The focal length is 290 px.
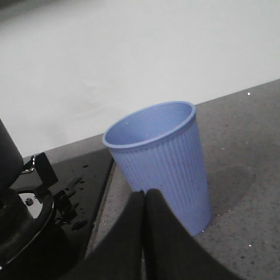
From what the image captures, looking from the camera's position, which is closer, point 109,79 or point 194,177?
point 194,177

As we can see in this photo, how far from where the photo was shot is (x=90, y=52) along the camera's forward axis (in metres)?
0.525

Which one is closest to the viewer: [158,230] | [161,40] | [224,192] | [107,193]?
[158,230]

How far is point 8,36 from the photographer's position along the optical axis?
0.516 meters

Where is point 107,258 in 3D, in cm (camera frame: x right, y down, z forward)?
(-0.7, 2.7, 6.6)

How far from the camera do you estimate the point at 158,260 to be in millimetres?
68

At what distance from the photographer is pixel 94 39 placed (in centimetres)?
51.6

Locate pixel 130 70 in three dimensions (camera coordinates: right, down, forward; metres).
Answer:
(-0.018, -0.130, 0.538)

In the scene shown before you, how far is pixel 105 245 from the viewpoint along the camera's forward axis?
72mm

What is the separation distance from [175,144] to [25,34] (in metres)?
0.423

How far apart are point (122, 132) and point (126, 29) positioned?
11.74 inches

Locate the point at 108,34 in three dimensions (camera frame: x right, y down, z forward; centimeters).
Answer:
(-5.6, -18.9, 51.3)

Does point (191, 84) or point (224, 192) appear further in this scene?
point (191, 84)

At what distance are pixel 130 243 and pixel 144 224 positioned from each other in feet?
0.071

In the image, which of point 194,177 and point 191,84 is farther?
point 191,84

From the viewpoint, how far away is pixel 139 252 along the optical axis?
72 millimetres

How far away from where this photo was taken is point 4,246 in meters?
0.320

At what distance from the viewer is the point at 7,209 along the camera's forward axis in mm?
338

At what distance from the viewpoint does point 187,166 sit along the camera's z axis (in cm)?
22.9

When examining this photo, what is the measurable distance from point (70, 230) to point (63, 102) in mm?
300

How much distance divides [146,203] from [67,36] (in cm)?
48.2

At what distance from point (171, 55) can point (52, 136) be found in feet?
0.955

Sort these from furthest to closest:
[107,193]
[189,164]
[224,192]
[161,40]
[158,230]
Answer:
1. [161,40]
2. [107,193]
3. [224,192]
4. [189,164]
5. [158,230]
